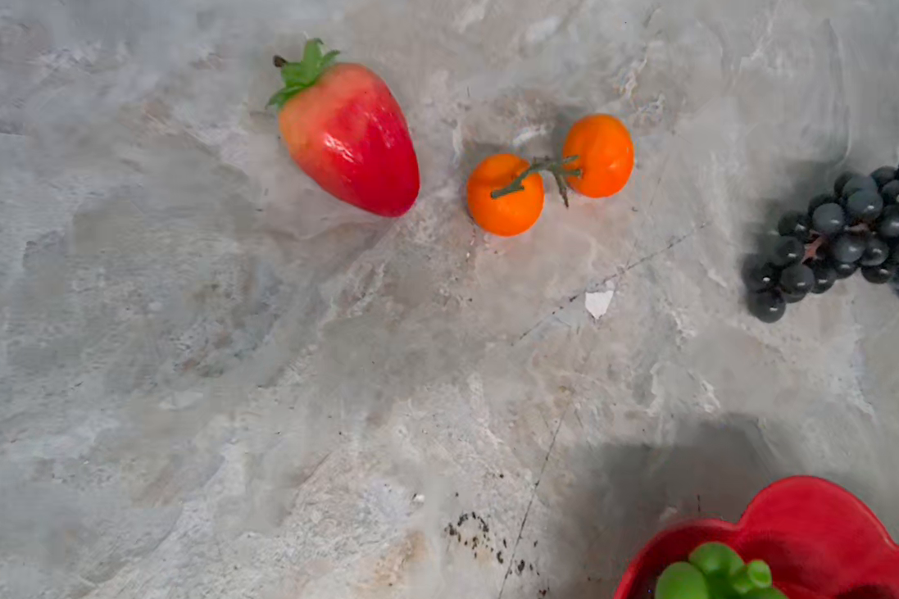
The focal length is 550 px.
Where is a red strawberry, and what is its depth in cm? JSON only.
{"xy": [339, 120], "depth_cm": 26.1}
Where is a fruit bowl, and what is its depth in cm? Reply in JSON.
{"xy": [809, 527], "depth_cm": 26.8}
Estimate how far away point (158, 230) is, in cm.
27.1
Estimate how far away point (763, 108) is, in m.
0.40
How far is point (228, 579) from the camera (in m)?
0.23
